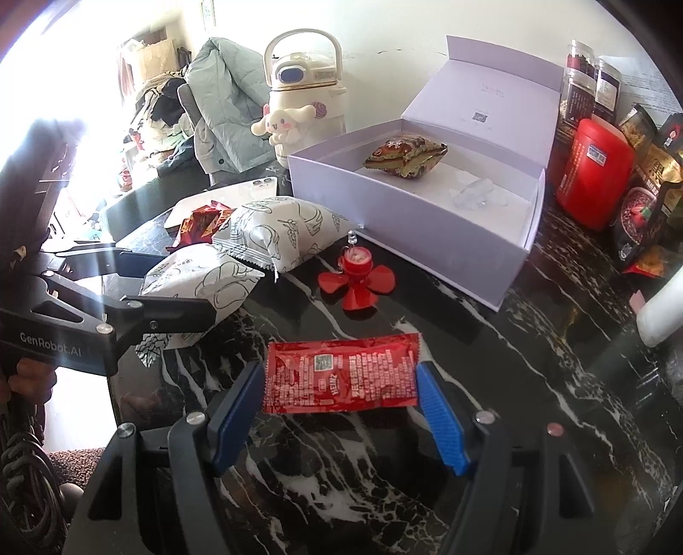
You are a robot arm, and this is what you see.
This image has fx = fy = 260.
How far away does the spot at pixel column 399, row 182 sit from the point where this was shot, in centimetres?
~29.1 cm
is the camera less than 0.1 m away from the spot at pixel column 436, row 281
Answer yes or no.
no
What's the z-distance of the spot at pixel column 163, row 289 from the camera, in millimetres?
~123 mm
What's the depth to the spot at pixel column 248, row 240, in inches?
~6.8 in
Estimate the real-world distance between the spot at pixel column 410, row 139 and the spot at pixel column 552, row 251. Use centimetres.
~20.4 cm
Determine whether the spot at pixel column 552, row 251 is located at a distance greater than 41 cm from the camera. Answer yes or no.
no
